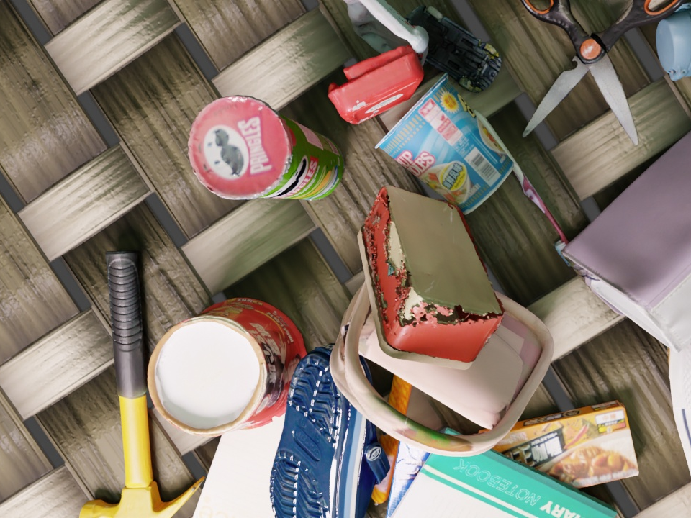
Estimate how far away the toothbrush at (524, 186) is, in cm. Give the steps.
Edges: (480, 113), (572, 266)
True size across the line of sight ≈ 18.2 cm
Size in the image = √((572 − 480)² + (266 − 113)²) = 179 px
Focal length ≈ 660 px
Depth = focal length × true size / size in the image = 660 × 18.2 / 179 = 67.1 cm
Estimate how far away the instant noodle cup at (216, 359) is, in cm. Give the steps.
Edges: (151, 356), (305, 355)
True size across the line of sight ≈ 15.0 cm
Size in the image = √((305 − 151)² + (356 − 355)²) = 154 px
Depth = focal length × true size / size in the image = 660 × 15.0 / 154 = 64.3 cm
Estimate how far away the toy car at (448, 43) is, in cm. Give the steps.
Edges: (406, 18), (496, 77)
True size across the line of sight ≈ 10.6 cm
Size in the image = √((496 − 406)² + (77 − 18)²) = 108 px
Depth = focal length × true size / size in the image = 660 × 10.6 / 108 = 64.8 cm
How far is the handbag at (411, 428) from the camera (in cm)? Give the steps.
Edges: (330, 361), (551, 361)
True size across the line of sight ≈ 19.2 cm
Size in the image = 551 − 330 = 221 px
Depth = focal length × true size / size in the image = 660 × 19.2 / 221 = 57.3 cm
